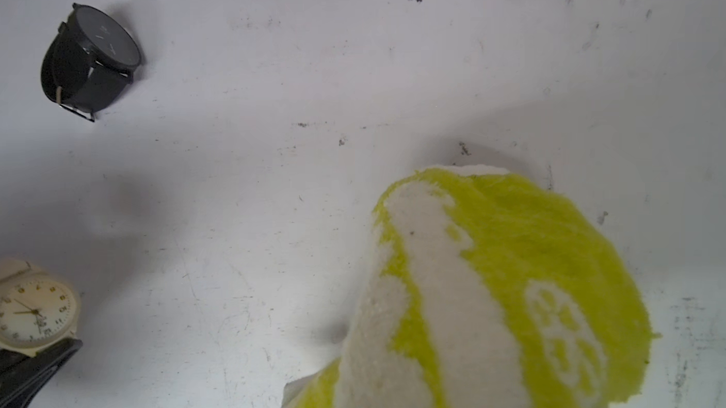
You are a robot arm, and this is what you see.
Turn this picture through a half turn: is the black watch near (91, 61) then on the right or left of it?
Right.
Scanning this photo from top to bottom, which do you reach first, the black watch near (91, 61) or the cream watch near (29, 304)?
The black watch.
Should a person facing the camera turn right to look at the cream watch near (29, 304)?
Yes.
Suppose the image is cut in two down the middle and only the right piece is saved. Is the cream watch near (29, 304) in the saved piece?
No.
